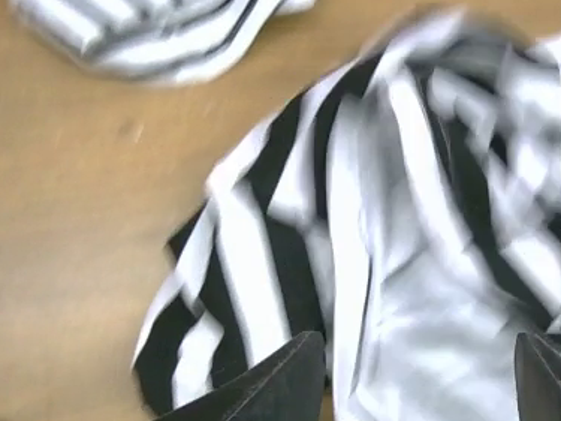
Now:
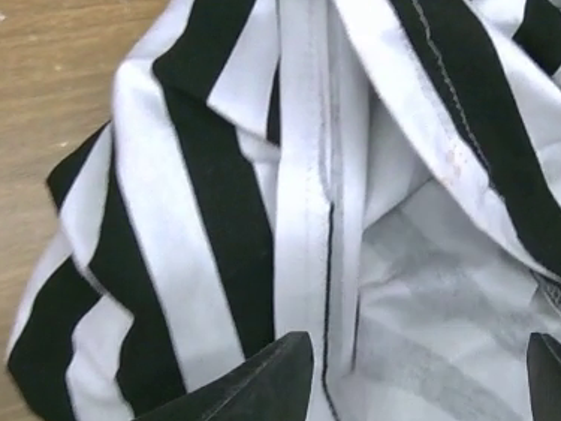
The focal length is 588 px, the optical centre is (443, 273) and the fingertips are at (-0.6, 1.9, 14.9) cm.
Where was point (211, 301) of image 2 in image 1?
[276, 325]
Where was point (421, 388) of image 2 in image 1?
[422, 403]
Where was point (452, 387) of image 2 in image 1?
[446, 402]
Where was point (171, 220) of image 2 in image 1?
[253, 269]
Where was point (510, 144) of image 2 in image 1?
[488, 218]
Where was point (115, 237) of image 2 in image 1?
[217, 278]
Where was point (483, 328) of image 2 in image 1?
[468, 355]
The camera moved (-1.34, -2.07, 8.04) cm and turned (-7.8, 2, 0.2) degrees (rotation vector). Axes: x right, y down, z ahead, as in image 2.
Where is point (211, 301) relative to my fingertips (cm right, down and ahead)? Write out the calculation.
In image 1: (276, 325)
Lens distortion: small
Corrected for the turn = (276, 325) rotated by (7.8, -2, -0.2) degrees = (254, 246)
Parallax in y = 246 - 301 = -55 px
Pixels from centre = 246 - 273 = -27 px
Depth = (focal length · move down - pixels from centre · move ahead) / parallax = (588 · (-2.07) - (-27) · 8.04) / (-55) = (-1217.16 - (-217.08)) / (-55) = -1000.08 / (-55) = 18.2 cm
Right of the camera = (x - centre x) · depth / focal length = (211 - 443) · 18.2 / 588 = -7.2 cm
Down from the camera = (y - centre y) · depth / focal length = (301 - 273) · 18.2 / 588 = 0.9 cm
Offset = (right, down, depth) - fingertips = (-7.2, 0.9, 18.2) - (-0.6, 1.9, 14.9) = (-6.6, -1.0, 3.3) cm
Is that point where the fingertips would close? no
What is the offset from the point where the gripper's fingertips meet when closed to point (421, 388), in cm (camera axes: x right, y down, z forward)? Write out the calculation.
In image 1: (422, 403)
Lens distortion: small
Corrected for the turn = (422, 403) rotated by (7.8, -2, -0.2) degrees = (402, 321)
Parallax in y = 321 - 388 = -67 px
Pixels from centre = 321 - 273 = 48 px
Depth = (focal length · move down - pixels from centre · move ahead) / parallax = (588 · (-2.07) - 48 · 8.04) / (-67) = (-1217.16 - 385.92) / (-67) = -1603.08 / (-67) = 23.9 cm
Right of the camera = (x - centre x) · depth / focal length = (421 - 443) · 23.9 / 588 = -0.9 cm
Down from the camera = (y - centre y) · depth / focal length = (388 - 273) · 23.9 / 588 = 4.7 cm
Offset = (right, down, depth) - fingertips = (-0.9, 4.7, 23.9) - (-0.6, 1.9, 14.9) = (-0.3, 2.8, 9.0) cm
Is that point where the fingertips would close? no
